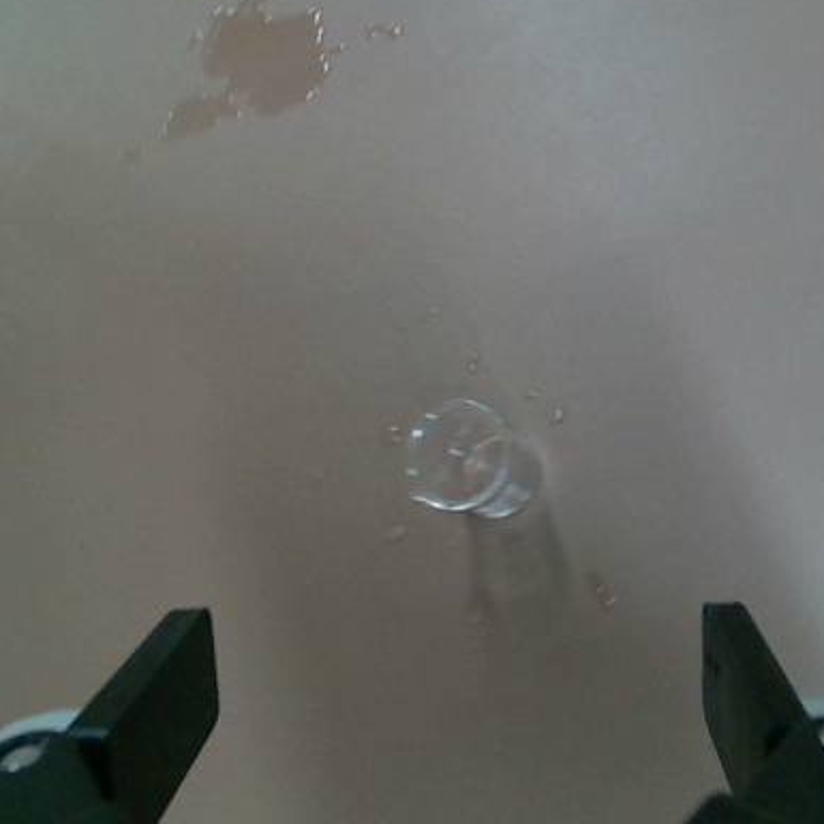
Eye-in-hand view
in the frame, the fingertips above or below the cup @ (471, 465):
below
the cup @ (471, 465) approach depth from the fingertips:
27.8 centimeters
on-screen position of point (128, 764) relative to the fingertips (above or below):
below
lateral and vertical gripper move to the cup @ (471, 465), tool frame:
left 1.0 centimeters, down 5.4 centimeters
